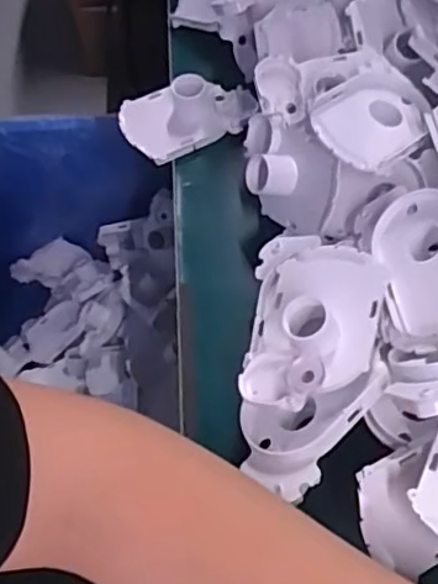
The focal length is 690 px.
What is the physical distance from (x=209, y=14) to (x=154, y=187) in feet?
0.908

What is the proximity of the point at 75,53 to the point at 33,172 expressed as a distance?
899 mm

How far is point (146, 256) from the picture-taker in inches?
32.31

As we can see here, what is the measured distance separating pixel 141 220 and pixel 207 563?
0.579 meters

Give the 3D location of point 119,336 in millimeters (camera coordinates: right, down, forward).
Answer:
(-114, 50, 807)

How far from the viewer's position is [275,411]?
0.400m

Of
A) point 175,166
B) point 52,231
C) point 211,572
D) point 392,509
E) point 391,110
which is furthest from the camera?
point 52,231

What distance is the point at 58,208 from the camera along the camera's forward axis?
33.21 inches

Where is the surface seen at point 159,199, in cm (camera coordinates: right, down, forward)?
(-6.8, -10.8, 80.4)

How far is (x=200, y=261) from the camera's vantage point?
0.482 m

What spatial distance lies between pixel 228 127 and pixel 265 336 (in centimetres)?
19.3

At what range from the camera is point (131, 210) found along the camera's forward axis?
849mm

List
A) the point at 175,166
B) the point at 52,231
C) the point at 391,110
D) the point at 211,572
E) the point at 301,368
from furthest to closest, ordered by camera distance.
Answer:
1. the point at 52,231
2. the point at 175,166
3. the point at 391,110
4. the point at 301,368
5. the point at 211,572

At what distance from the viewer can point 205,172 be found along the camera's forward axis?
524 mm

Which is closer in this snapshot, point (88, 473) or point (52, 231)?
point (88, 473)

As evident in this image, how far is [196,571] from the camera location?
298mm

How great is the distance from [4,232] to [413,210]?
0.594 meters

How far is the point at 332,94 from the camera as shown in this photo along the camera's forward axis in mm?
442

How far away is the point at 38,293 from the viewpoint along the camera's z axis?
3.141 ft

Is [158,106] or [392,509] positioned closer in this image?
[392,509]

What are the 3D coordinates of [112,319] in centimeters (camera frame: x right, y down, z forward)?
(-12.2, 3.1, 81.6)

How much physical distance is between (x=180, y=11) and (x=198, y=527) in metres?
0.448

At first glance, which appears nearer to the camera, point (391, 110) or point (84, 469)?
point (84, 469)
